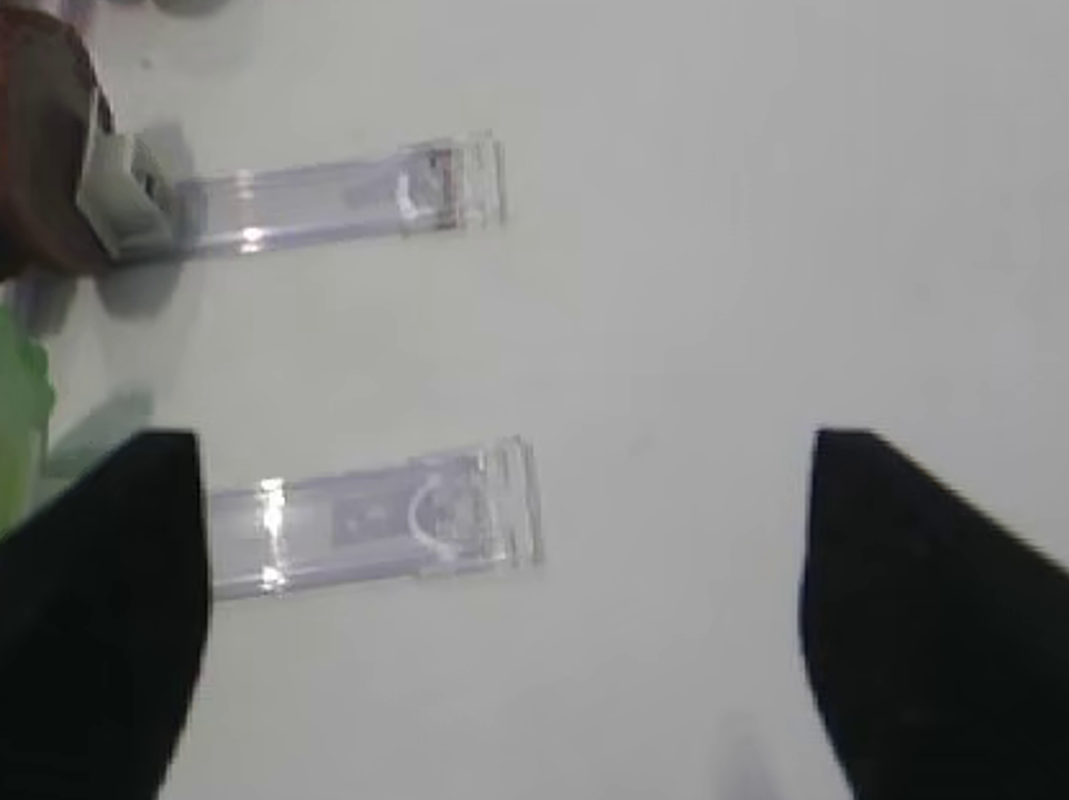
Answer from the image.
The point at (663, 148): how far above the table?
0.0 cm

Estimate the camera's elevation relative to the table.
35.1 cm

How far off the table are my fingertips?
23.7 cm

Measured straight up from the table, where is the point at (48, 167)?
6.2 cm

